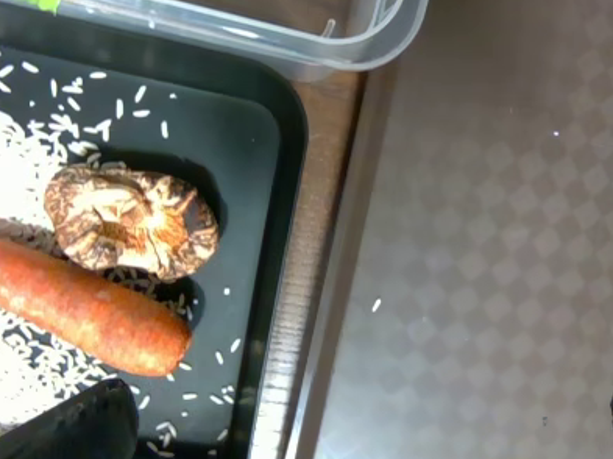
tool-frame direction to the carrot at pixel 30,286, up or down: Down
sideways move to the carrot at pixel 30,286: Left 13 cm
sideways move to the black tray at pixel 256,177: Left 5 cm
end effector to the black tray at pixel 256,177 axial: 14 cm
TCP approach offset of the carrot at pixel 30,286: 9 cm
